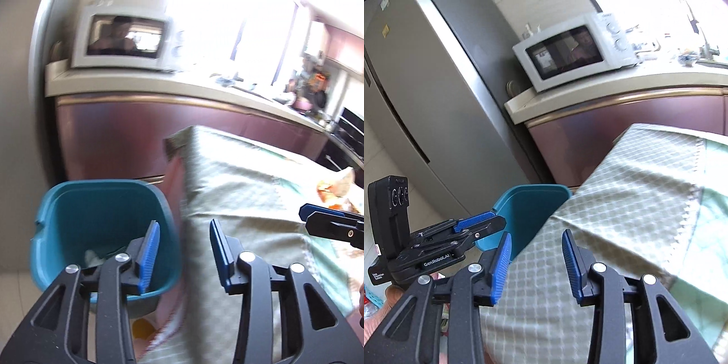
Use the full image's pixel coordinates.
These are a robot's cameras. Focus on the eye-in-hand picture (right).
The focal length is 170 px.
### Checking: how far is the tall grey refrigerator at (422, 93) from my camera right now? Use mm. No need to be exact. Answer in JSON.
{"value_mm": 455}

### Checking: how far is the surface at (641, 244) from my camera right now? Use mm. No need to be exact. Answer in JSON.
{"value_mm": 146}

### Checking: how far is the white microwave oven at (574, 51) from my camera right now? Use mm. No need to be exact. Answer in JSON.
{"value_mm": 519}

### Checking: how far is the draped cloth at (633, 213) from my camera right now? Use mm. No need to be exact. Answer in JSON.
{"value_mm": 181}

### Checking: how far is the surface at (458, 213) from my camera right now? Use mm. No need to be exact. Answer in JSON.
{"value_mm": 1013}

